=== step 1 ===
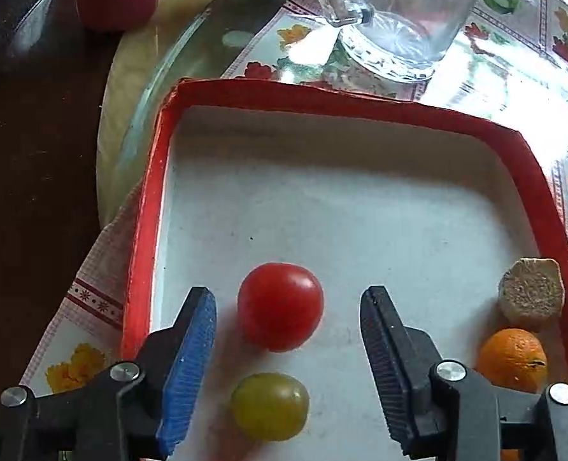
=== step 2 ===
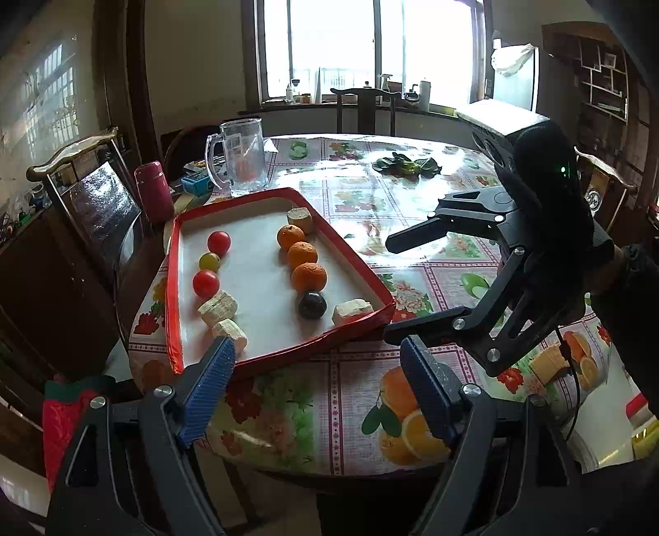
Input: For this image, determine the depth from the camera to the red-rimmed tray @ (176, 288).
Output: Around 10.3 inches
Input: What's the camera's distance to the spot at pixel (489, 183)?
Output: Around 20.6 inches
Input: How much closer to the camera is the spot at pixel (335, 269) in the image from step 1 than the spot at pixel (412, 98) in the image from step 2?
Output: 50.2 inches
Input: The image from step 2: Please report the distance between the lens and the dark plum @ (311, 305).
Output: Around 9.4 inches
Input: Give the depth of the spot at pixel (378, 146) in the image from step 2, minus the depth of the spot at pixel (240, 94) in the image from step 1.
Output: 17.8 inches
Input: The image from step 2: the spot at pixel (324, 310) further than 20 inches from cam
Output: No
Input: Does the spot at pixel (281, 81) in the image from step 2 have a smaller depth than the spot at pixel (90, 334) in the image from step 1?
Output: No
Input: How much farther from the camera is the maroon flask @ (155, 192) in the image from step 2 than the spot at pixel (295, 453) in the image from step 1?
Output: 12.0 inches
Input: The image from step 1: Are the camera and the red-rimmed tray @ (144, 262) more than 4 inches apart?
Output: Yes
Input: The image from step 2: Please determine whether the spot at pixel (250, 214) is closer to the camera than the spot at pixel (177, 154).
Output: Yes
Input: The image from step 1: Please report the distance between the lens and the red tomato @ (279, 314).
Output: Around 5.3 inches
